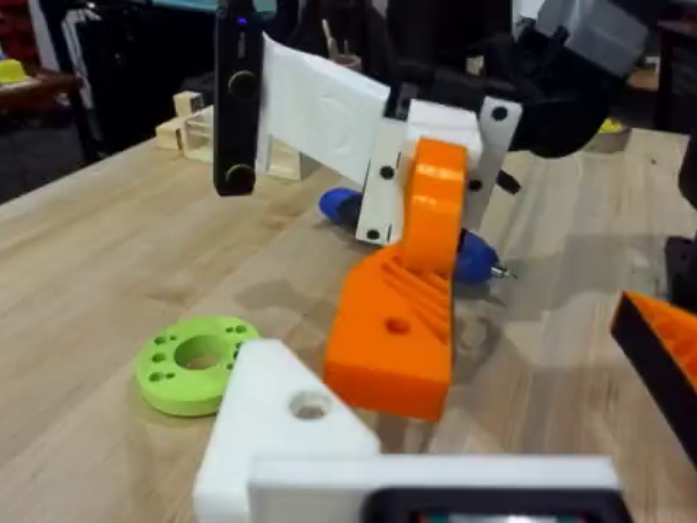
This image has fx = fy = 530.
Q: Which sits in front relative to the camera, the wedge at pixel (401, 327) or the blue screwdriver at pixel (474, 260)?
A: the wedge
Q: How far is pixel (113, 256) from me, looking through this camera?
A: 52.7 centimeters
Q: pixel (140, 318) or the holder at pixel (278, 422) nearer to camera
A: the holder at pixel (278, 422)
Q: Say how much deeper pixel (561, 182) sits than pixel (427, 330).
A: 51.8 centimeters
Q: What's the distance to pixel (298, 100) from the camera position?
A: 30.1 centimeters
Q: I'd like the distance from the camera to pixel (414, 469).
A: 10.0 centimeters
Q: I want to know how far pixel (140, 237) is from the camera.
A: 55.7 centimeters
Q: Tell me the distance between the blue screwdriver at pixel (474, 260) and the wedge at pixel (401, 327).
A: 31.4 centimeters
